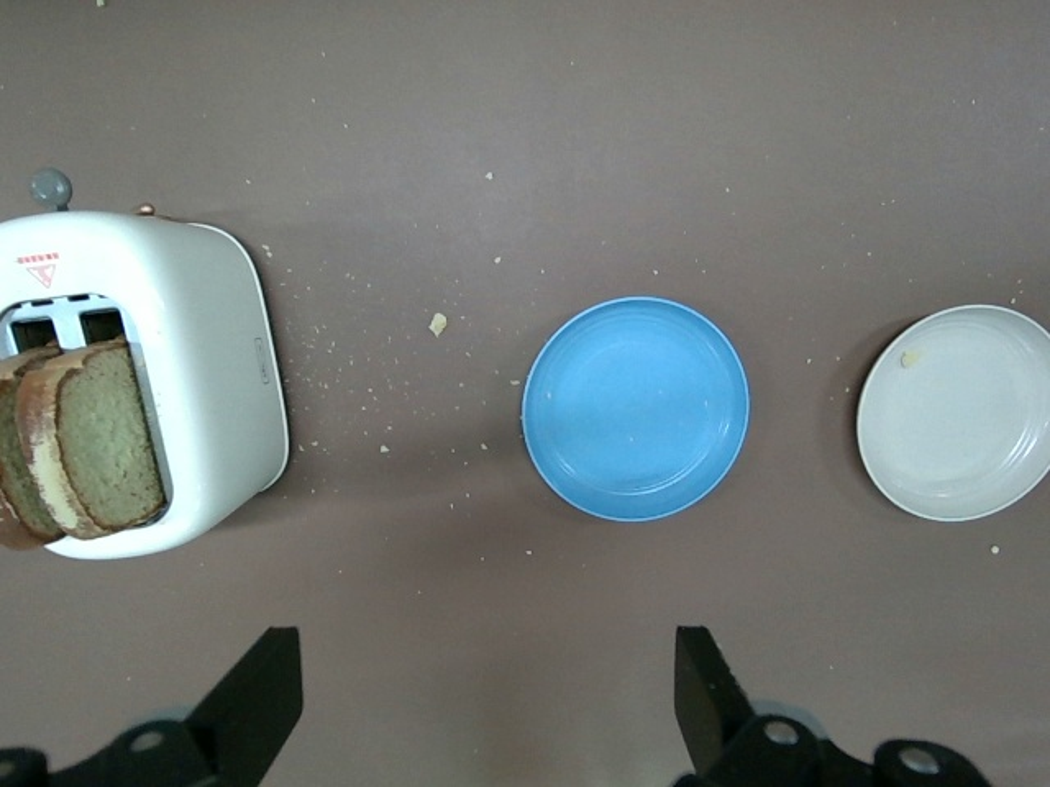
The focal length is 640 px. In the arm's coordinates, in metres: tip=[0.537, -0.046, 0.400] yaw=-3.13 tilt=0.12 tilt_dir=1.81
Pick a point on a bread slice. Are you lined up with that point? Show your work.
Bread slice: at (82, 417)
Spot straight below the gripper: (506, 378)
Gap right in the image ≈ -0.230 m
Gap up in the image ≈ 0.019 m (measured parallel to the ground, though from here the point appears below the landing spot)
Image right, in the arm's axes = (cos(yaw), sin(yaw)) = (cos(-3.13), sin(-3.13)) = (-1.000, -0.012)
Image up, in the arm's axes = (-sin(yaw), cos(yaw)) = (0.012, -1.000)
Move = gap right × image right + gap up × image up = -0.230 × (-1.000, -0.012) + 0.019 × (0.012, -1.000) = (0.230, -0.016) m
Target = tip + move = (0.537, -0.046) + (0.230, -0.016) = (0.767, -0.062) m
Distance to move = √(0.230² + (-0.016)²) = 0.231 m
Lined up (within 0.02 m)? 0.231 ≥ 0.02, so no
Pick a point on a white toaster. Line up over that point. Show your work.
White toaster: at (86, 277)
Spot straight below the gripper: (506, 378)
Gap right in the image ≈ -0.249 m
Gap up in the image ≈ 0.094 m
Image right, in the arm's axes = (cos(yaw), sin(yaw)) = (cos(-3.13), sin(-3.13)) = (-1.000, -0.012)
Image up, in the arm's axes = (-sin(yaw), cos(yaw)) = (0.012, -1.000)
Move = gap right × image right + gap up × image up = -0.249 × (-1.000, -0.012) + 0.094 × (0.012, -1.000) = (0.250, -0.091) m
Target = tip + move = (0.537, -0.046) + (0.250, -0.091) = (0.787, -0.137) m
Distance to move = √(0.250² + (-0.091)²) = 0.266 m
Lined up already (within 0.02 m)? 0.266 ≥ 0.02, so no
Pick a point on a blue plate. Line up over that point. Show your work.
Blue plate: at (635, 392)
Spot straight below the gripper: (506, 378)
Gap right in the image ≈ 0.114 m
Gap up in the image ≈ -0.014 m
Image right, in the arm's axes = (cos(yaw), sin(yaw)) = (cos(-3.13), sin(-3.13)) = (-1.000, -0.012)
Image up, in the arm's axes = (-sin(yaw), cos(yaw)) = (0.012, -1.000)
Move = gap right × image right + gap up × image up = 0.114 × (-1.000, -0.012) + (-0.014) × (0.012, -1.000) = (-0.114, 0.013) m
Target = tip + move = (0.537, -0.046) + (-0.114, 0.013) = (0.423, -0.033) m
Distance to move = √((-0.114)² + 0.013²) = 0.115 m
Lined up already (within 0.02 m)? 0.115 ≥ 0.02, so no
